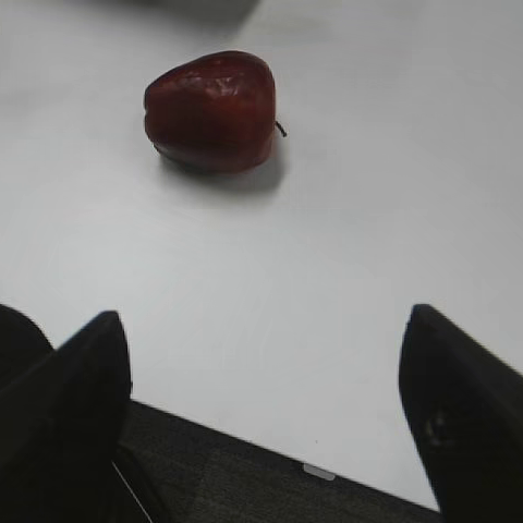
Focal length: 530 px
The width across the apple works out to 0.073 metres.
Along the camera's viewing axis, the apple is 0.277 metres out.
